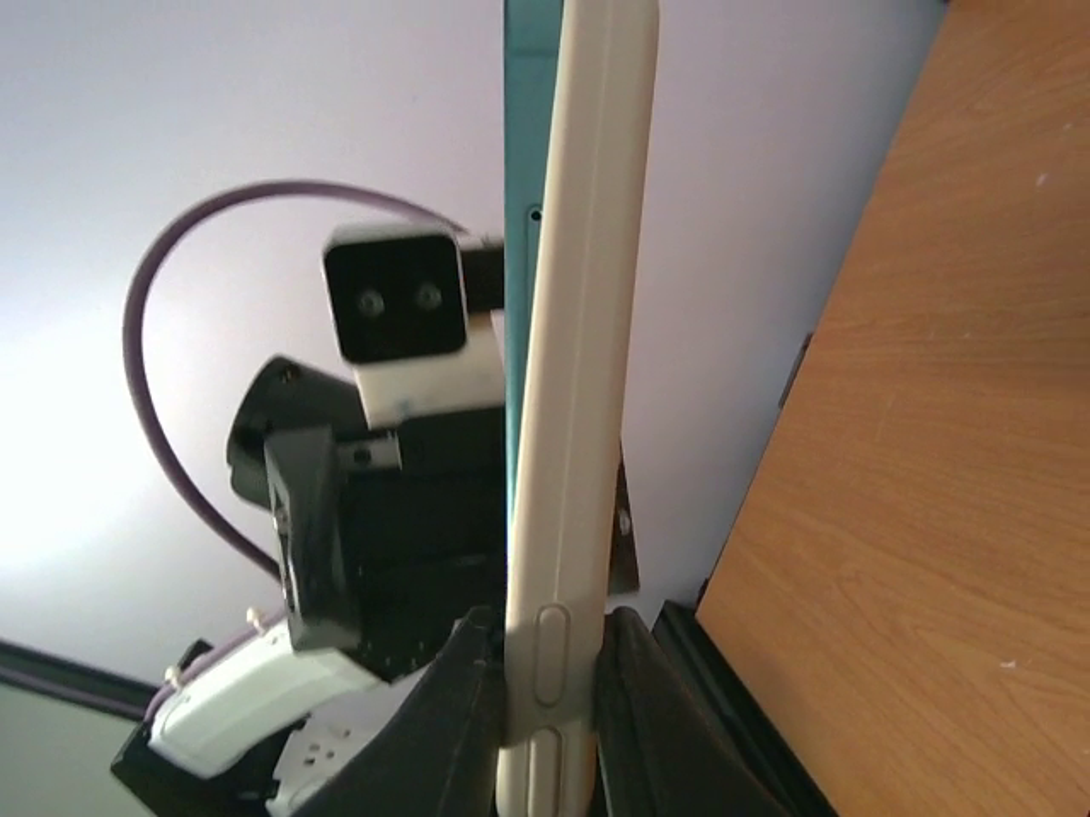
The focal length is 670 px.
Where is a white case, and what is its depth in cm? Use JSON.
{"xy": [569, 455], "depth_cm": 7.4}
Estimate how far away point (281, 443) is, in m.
0.187
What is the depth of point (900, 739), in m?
0.371
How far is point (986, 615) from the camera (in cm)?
34.6
